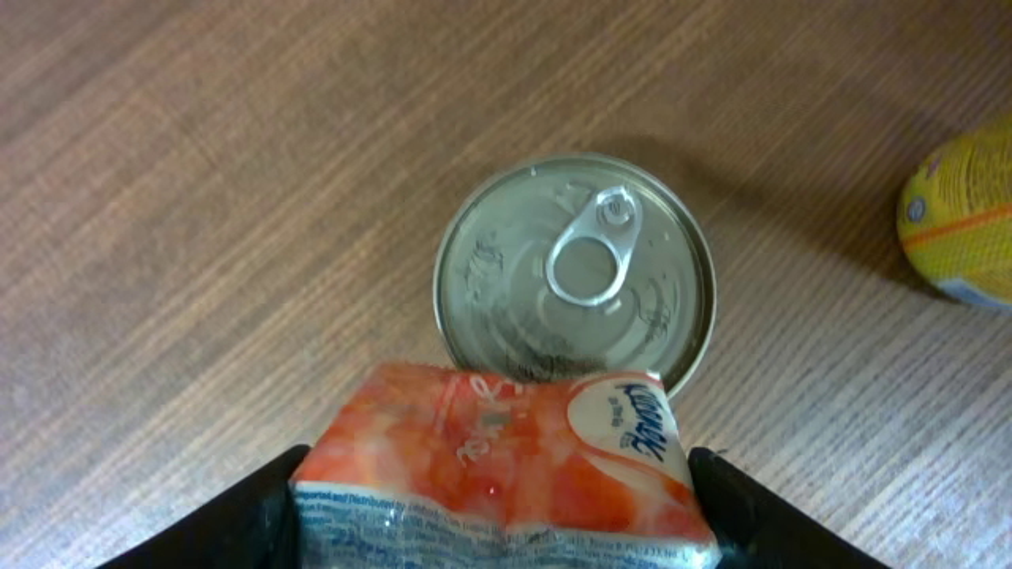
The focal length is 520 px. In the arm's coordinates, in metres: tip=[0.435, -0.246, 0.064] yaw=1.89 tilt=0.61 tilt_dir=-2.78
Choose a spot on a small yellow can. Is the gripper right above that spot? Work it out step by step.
Small yellow can: pixel (954, 215)
Where the gripper would land: (508, 429)
Error right in the image ~ 0.126 m
Error up in the image ~ 0.063 m
Image right, in the arm's axes = (cos(yaw), sin(yaw)) = (cos(1.89), sin(1.89)) = (-0.314, 0.949)
Image up, in the arm's axes = (-sin(yaw), cos(yaw)) = (-0.949, -0.314)
Move = error right * image right + error up * image up = 0.126 * (-0.314, 0.949) + 0.063 * (-0.949, -0.314) = (-0.099, 0.100) m
Target = tip + move = (0.435, -0.246) + (-0.099, 0.100) = (0.336, -0.146) m
Distance to move = sqrt((-0.099)**2 + 0.100**2) = 0.141 m
Lined up (within 0.02 m)? 0.141 >= 0.02, so no
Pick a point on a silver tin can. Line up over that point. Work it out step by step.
Silver tin can: pixel (571, 321)
Where the gripper would land: (508, 429)
Error right in the image ~ 0.020 m
Error up in the image ~ 0.035 m
Image right, in the arm's axes = (cos(yaw), sin(yaw)) = (cos(1.89), sin(1.89)) = (-0.314, 0.949)
Image up, in the arm's axes = (-sin(yaw), cos(yaw)) = (-0.949, -0.314)
Move = error right * image right + error up * image up = 0.020 * (-0.314, 0.949) + 0.035 * (-0.949, -0.314) = (-0.039, 0.008) m
Target = tip + move = (0.435, -0.246) + (-0.039, 0.008) = (0.396, -0.238) m
Distance to move = sqrt((-0.039)**2 + 0.008**2) = 0.040 m
Lined up before moving (within 0.02 m)? 0.040 >= 0.02, so no
